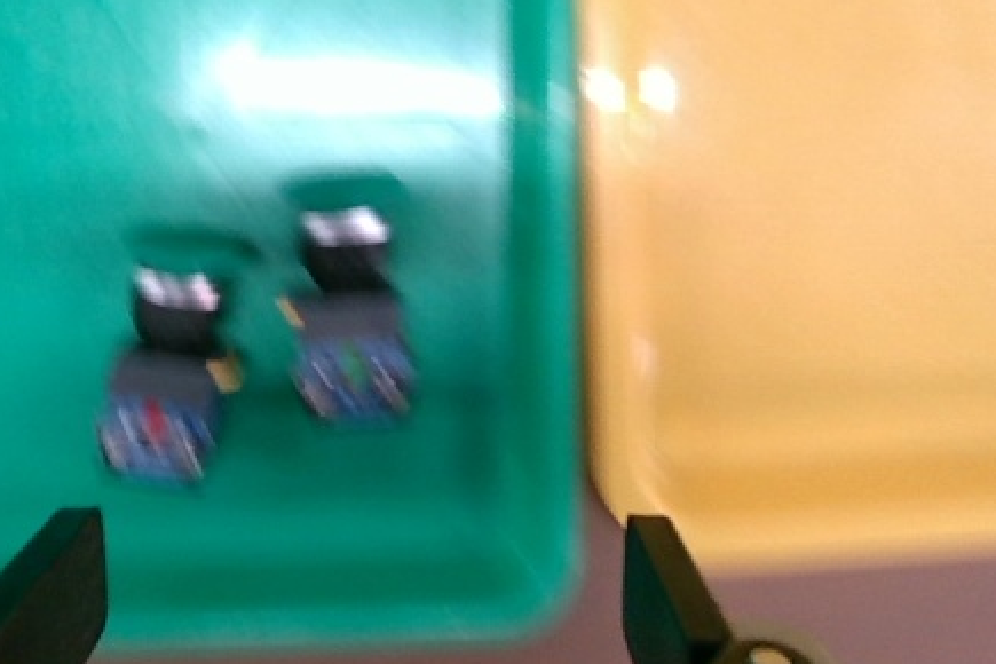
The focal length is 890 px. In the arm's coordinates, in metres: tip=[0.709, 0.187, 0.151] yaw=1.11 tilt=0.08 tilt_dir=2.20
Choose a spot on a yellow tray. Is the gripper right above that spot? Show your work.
Yellow tray: pixel (884, 117)
Going straight down, the gripper lands at: (380, 386)
Offset right in the image ≈ 0.179 m
Offset up in the image ≈ 0.084 m
Image right, in the arm's axes = (cos(yaw), sin(yaw)) = (cos(1.11), sin(1.11)) = (0.445, 0.896)
Image up, in the arm's axes = (-sin(yaw), cos(yaw)) = (-0.896, 0.445)
Move = offset right * image right + offset up * image up = 0.179 * (0.445, 0.896) + 0.084 * (-0.896, 0.445) = (0.004, 0.198) m
New position = tip + move = (0.709, 0.187) + (0.004, 0.198) = (0.713, 0.385) m
Length of the move = sqrt(0.004^2 + 0.198^2) = 0.198 m
Lined up (within 0.02 m)? 0.198 >= 0.02, so no
